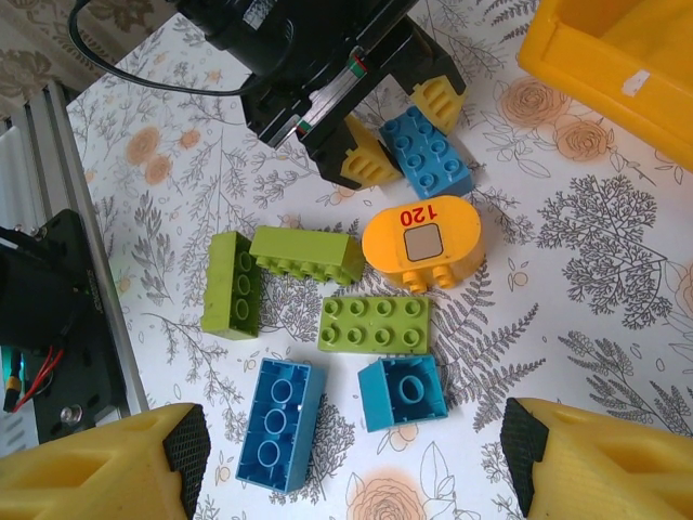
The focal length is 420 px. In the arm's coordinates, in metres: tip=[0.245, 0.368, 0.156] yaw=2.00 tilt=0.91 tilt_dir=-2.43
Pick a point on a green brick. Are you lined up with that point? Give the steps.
Green brick: pixel (364, 325)
Spot straight below the gripper: (447, 435)
Offset right in the picture ≈ -0.039 m
Offset up in the picture ≈ 0.059 m
Picture right, in the arm's axes = (cos(yaw), sin(yaw)) = (cos(2.00), sin(2.00)) = (-0.416, 0.909)
Picture up, in the arm's axes = (-sin(yaw), cos(yaw)) = (-0.909, -0.416)
Move = offset right × picture right + offset up × picture up = -0.039 × (-0.416, 0.909) + 0.059 × (-0.909, -0.416) = (-0.037, -0.060) m
Goal = tip + move = (0.245, 0.368) + (-0.037, -0.060) = (0.208, 0.308) m
Distance to move = √((-0.037)² + (-0.060)²) = 0.070 m
Lined up (within 0.02 m)? 0.070 ≥ 0.02, so no
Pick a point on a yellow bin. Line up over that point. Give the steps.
Yellow bin: pixel (617, 54)
Spot straight below the gripper: (447, 435)
Offset right in the picture ≈ 0.108 m
Offset up in the picture ≈ 0.167 m
Picture right, in the arm's axes = (cos(yaw), sin(yaw)) = (cos(2.00), sin(2.00)) = (-0.416, 0.909)
Picture up, in the arm's axes = (-sin(yaw), cos(yaw)) = (-0.909, -0.416)
Move = offset right × picture right + offset up × picture up = 0.108 × (-0.416, 0.909) + 0.167 × (-0.909, -0.416) = (-0.197, 0.029) m
Goal = tip + move = (0.245, 0.368) + (-0.197, 0.029) = (0.048, 0.397) m
Distance to move = √((-0.197)² + 0.029²) = 0.199 m
Lined up before moving (within 0.02 m)? 0.199 ≥ 0.02, so no
